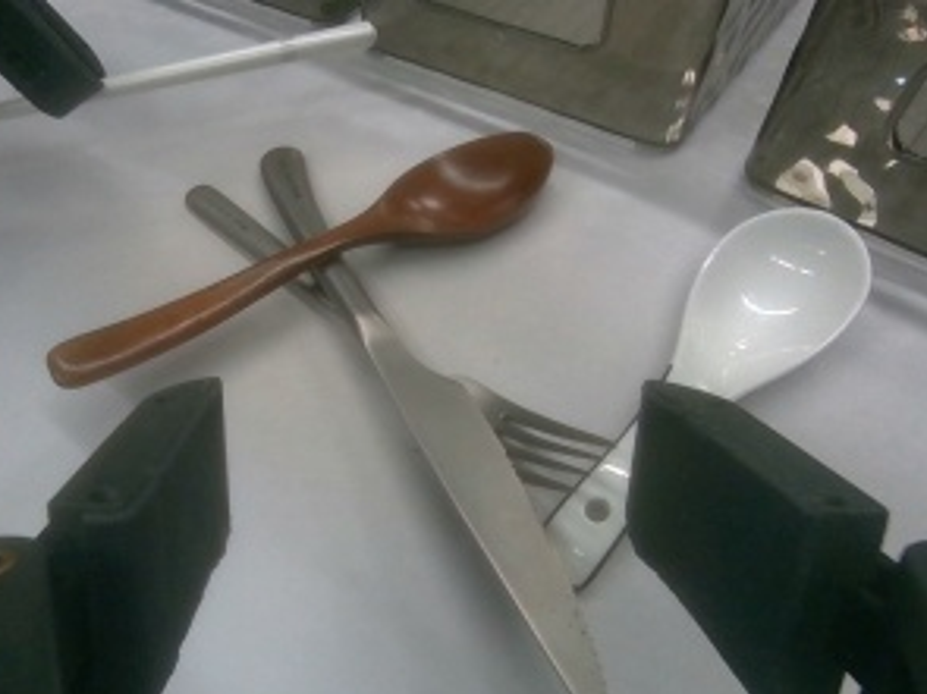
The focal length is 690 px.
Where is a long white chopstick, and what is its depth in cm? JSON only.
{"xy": [350, 39], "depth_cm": 30.6}
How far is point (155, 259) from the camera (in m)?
0.255
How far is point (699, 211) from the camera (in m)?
0.237
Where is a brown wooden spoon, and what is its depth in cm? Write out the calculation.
Location: (463, 196)
Opposite edges: (49, 360), (550, 159)
Apparent span = sqrt((550 - 49)^2 + (360 - 159)^2) = 540 px
True span: about 17.6 cm
Depth = focal length * true span / apparent span = 690 * 17.6 / 540 = 22.5 cm
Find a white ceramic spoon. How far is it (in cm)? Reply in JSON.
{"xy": [780, 287], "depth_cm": 20.0}
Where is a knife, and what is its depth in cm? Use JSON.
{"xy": [444, 419], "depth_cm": 18.5}
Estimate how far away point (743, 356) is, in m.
0.194
